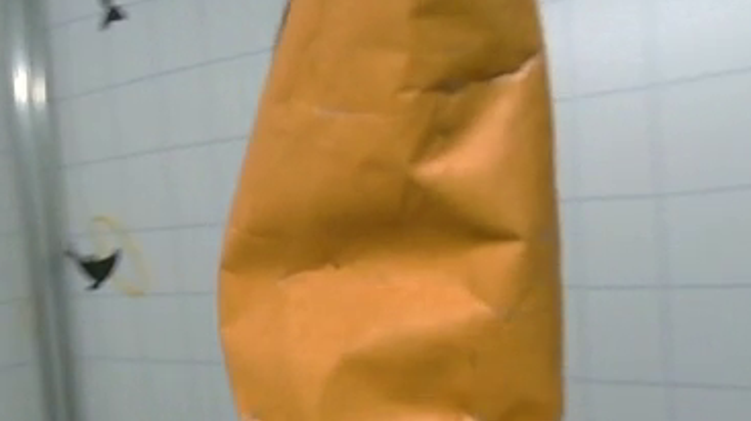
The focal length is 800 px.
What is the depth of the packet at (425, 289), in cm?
6.8
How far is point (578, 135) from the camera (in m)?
0.615
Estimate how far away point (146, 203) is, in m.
0.866
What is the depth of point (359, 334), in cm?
6.5
